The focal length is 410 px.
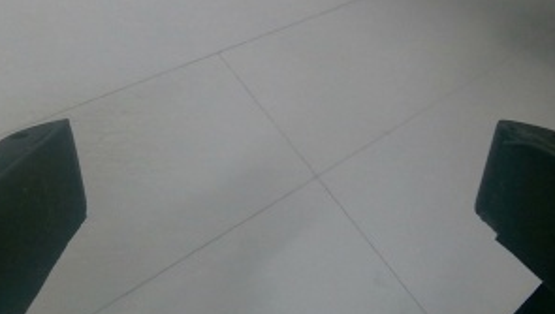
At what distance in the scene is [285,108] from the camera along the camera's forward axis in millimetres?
230

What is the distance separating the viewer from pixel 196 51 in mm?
235

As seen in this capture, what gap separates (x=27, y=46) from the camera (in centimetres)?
20.8

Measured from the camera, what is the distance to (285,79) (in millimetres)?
240

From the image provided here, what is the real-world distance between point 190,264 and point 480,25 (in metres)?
0.275

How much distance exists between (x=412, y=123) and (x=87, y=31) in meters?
0.194

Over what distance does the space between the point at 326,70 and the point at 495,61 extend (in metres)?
0.132

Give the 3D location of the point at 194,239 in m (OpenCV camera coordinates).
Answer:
(-0.037, 0.037, 0.179)

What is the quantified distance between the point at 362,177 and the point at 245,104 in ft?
0.243

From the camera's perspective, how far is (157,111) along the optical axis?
20.8 centimetres

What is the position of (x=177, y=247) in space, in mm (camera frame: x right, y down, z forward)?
(-44, 40, 176)

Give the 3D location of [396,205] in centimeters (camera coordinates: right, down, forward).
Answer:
(6.2, 2.6, 21.6)

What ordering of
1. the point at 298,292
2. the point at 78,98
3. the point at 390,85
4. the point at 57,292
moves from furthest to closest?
the point at 390,85, the point at 78,98, the point at 298,292, the point at 57,292

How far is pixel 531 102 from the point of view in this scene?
285mm

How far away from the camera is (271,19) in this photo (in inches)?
10.35

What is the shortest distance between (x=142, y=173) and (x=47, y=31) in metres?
0.101

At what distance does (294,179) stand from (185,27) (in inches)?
4.47

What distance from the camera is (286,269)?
18.4 cm

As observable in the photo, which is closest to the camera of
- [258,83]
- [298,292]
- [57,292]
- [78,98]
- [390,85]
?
[57,292]

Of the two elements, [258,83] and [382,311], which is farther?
[258,83]

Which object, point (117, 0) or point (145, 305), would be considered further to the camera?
point (117, 0)

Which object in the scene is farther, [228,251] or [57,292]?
[228,251]

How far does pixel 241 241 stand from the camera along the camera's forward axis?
0.185 metres
